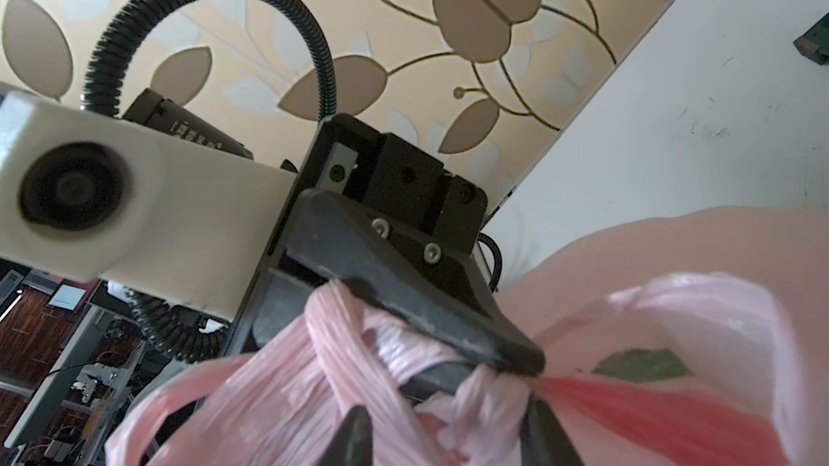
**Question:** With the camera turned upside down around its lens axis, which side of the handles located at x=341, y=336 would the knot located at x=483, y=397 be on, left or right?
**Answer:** Left.

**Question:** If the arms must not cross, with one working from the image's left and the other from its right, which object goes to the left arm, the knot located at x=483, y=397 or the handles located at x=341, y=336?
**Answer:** The handles.

